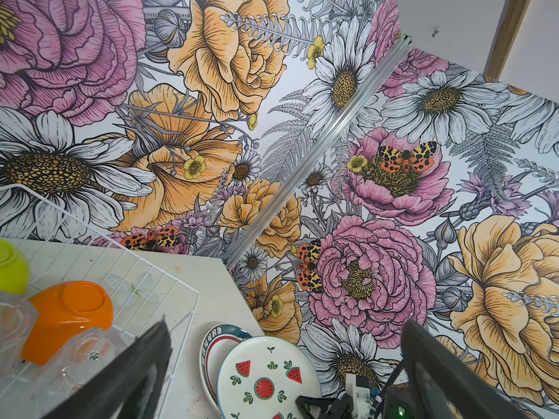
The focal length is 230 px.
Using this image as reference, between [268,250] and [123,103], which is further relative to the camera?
[268,250]

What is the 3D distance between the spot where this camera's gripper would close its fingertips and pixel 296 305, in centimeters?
71.2

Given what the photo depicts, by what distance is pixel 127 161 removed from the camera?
0.486m

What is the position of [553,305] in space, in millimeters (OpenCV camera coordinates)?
(575, 188, 482)

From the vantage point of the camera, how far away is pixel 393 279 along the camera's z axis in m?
0.641

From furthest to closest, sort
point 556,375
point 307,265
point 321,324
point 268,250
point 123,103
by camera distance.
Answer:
point 268,250, point 307,265, point 321,324, point 556,375, point 123,103

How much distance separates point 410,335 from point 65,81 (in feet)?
1.690

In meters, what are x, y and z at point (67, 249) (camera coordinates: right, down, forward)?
(-0.420, 0.075, 0.484)

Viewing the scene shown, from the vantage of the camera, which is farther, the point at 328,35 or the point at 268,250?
the point at 268,250

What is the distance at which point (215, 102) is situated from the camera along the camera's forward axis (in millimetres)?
519

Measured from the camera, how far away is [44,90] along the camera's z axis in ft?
1.166

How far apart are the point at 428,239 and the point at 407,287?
0.428 ft

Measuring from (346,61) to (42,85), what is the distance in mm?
676

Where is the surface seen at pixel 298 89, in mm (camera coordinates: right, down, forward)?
(54, -309, 635)

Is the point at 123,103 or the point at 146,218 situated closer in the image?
the point at 123,103

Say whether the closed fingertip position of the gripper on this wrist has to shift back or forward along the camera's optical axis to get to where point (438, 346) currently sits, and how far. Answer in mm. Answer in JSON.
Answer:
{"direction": "back", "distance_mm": 18}

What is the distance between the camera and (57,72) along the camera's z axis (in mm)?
352

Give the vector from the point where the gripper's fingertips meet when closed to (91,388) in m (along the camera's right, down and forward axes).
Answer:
(-0.052, -0.004, -0.030)

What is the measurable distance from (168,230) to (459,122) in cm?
85.5

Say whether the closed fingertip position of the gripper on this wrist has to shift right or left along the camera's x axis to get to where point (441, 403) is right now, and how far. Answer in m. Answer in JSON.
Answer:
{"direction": "right", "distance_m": 0.053}

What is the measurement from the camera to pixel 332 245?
0.745 metres

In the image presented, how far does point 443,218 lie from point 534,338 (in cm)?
28.2

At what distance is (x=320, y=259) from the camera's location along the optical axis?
0.755 metres

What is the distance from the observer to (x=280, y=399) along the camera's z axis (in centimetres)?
51.0

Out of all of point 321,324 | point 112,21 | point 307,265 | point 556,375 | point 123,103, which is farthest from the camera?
point 307,265

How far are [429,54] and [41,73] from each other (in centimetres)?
93.0

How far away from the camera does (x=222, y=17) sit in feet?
1.409
